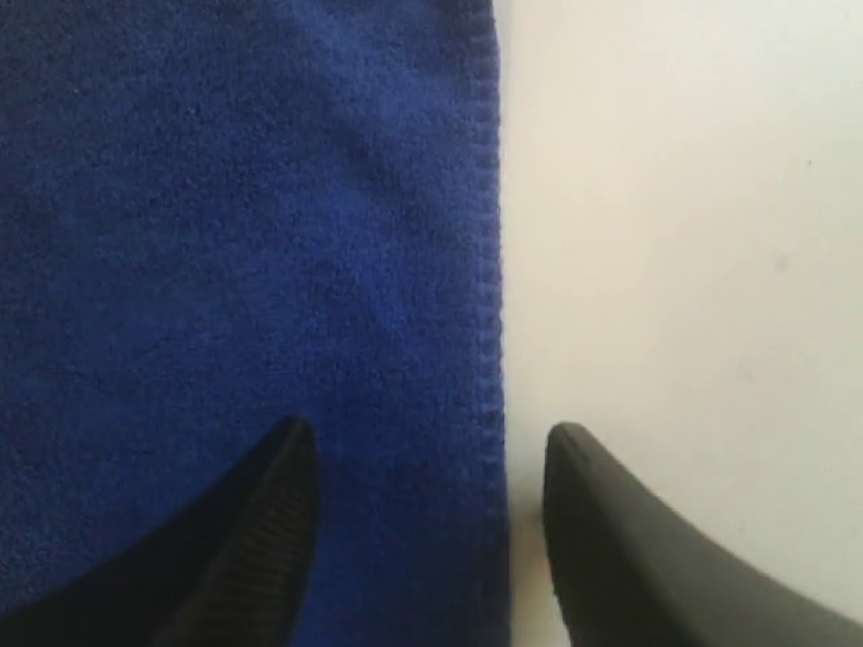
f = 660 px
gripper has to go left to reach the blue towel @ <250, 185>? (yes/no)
yes

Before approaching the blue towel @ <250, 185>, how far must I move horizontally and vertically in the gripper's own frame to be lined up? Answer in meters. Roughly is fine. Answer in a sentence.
The in-plane displacement from the gripper axis to the blue towel @ <250, 185> amounts to 0.04 meters left and 0.05 meters up.

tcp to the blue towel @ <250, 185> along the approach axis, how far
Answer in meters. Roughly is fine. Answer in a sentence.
Along the tool axis, the blue towel @ <250, 185> sits beyond the tool tip by 0.04 meters.

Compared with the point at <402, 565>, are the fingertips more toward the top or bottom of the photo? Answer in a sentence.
The fingertips are closer to the top edge than the point at <402, 565>.

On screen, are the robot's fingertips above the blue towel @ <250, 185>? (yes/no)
No.

